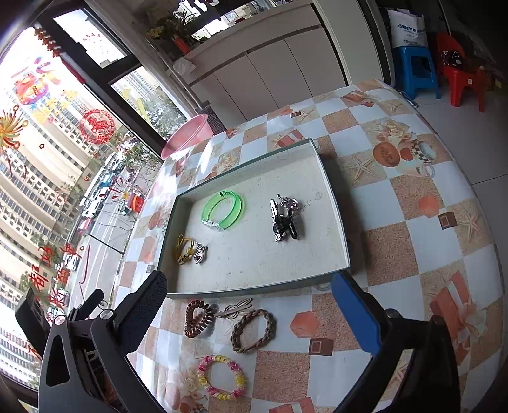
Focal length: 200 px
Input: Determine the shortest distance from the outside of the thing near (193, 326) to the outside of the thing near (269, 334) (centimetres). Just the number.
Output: 4.3
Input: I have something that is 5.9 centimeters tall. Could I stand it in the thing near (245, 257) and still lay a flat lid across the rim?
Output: No.
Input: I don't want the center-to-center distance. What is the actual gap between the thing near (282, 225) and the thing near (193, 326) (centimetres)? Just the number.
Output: 12.8
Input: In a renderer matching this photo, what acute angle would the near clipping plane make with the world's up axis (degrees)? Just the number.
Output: 44
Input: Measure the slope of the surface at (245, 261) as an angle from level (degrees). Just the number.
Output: 1
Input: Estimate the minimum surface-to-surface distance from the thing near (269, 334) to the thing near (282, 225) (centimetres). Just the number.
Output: 8.9
